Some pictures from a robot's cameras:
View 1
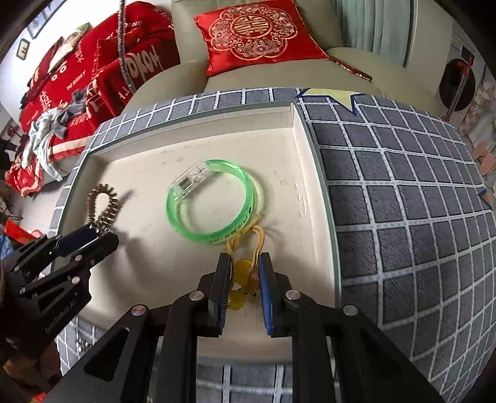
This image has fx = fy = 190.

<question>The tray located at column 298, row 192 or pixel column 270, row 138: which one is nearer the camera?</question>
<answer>tray located at column 298, row 192</answer>
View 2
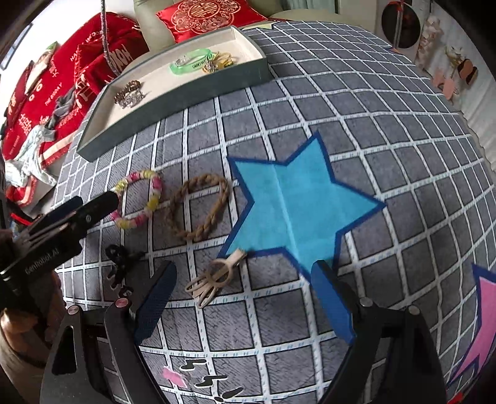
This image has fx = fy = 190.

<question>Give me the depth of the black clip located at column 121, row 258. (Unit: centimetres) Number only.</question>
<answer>13.7</answer>
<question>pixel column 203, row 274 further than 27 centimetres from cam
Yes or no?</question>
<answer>no</answer>
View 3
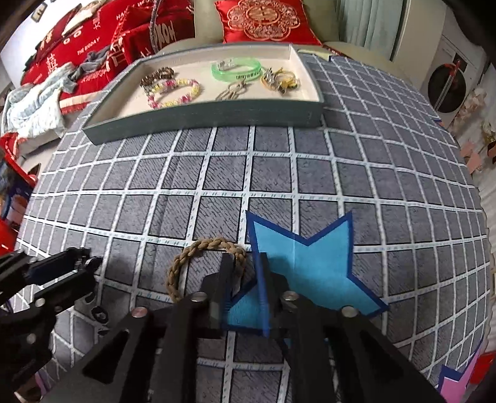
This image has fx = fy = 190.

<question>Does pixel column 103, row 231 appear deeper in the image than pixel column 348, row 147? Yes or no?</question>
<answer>no</answer>
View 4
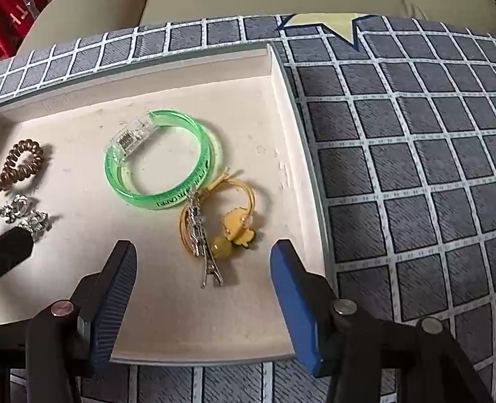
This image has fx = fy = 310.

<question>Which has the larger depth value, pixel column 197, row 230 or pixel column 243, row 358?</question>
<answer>pixel column 197, row 230</answer>
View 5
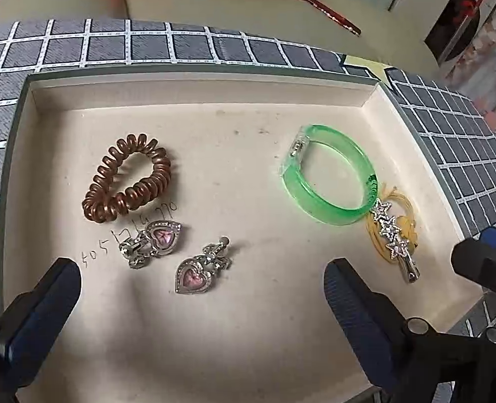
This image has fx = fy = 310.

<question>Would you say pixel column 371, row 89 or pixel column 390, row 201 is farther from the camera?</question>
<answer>pixel column 371, row 89</answer>
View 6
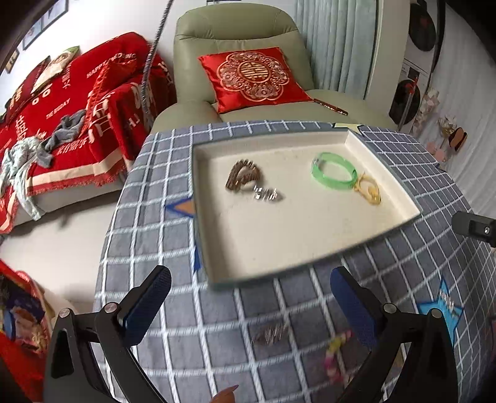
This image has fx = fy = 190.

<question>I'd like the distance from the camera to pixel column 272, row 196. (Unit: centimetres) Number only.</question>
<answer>23.8</answer>
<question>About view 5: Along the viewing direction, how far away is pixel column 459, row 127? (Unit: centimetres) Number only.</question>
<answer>36.4</answer>
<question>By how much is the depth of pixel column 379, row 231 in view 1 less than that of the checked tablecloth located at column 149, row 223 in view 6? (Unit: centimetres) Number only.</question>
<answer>9.1</answer>
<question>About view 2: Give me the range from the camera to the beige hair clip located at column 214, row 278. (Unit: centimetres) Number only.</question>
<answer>13.0</answer>
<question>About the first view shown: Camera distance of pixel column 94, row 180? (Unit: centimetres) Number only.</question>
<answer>21.8</answer>
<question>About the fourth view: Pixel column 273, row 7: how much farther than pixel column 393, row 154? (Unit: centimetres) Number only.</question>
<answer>23.1</answer>
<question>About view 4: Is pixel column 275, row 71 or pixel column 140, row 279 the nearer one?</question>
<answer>pixel column 140, row 279</answer>
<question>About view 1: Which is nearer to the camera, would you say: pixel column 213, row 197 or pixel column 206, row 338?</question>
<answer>pixel column 206, row 338</answer>
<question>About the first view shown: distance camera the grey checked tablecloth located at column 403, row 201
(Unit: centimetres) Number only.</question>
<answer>13.5</answer>
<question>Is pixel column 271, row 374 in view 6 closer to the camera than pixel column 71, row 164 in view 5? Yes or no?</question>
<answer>yes</answer>
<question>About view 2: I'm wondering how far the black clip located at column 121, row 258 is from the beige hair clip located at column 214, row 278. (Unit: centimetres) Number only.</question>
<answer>8.5</answer>
